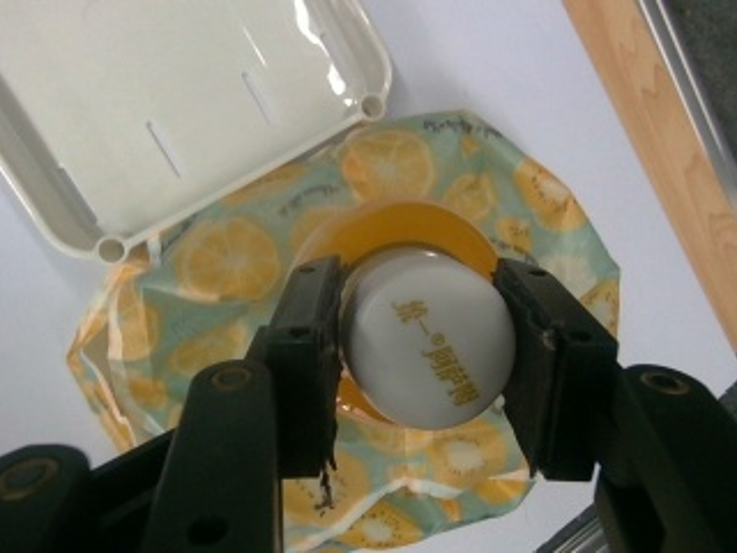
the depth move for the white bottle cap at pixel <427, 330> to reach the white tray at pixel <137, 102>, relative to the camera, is farther
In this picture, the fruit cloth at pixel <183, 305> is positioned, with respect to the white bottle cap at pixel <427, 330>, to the left.
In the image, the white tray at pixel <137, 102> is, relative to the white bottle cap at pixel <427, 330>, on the left.
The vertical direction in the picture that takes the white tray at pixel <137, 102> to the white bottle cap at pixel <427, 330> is down.
